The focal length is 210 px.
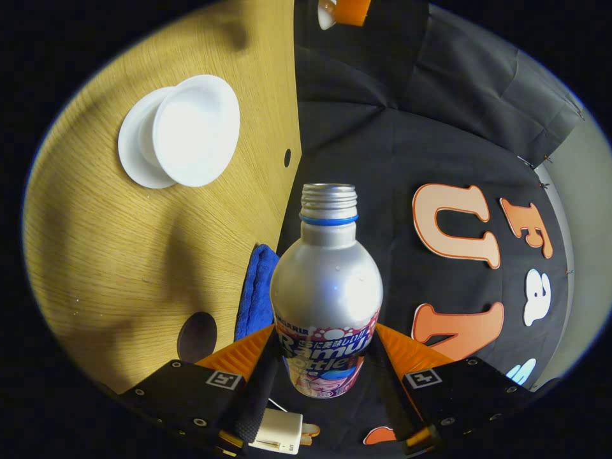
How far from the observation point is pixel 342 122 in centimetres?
56.5

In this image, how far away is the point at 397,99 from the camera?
0.522m

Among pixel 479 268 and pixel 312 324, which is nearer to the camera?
pixel 312 324

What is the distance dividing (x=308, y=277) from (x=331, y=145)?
62.0 cm

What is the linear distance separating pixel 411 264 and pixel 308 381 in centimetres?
41.3

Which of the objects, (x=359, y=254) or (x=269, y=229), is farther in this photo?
(x=269, y=229)

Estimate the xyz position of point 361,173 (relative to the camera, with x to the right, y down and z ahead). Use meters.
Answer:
(0.162, -0.192, 0.575)

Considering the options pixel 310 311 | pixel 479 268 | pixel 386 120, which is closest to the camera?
pixel 310 311

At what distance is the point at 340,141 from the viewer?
596 millimetres

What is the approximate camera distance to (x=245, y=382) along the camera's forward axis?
64 mm

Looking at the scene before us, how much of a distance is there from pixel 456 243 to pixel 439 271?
107 millimetres

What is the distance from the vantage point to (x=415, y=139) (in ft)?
1.878

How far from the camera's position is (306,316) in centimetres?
8.5

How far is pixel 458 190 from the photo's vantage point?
1.641 ft

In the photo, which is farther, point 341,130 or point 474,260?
point 341,130

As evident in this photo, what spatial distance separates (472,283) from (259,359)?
1.776 feet

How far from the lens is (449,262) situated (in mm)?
416

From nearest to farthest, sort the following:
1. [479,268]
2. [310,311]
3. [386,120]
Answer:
[310,311] → [479,268] → [386,120]

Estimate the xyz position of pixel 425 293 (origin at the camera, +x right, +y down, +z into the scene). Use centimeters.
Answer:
(27.6, 16.9, 39.6)

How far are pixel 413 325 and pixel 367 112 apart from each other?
0.704m

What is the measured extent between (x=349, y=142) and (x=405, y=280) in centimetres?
49.3

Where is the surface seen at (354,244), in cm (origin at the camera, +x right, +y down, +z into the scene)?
(2.3, 0.8, 9.7)

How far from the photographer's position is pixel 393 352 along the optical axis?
87mm
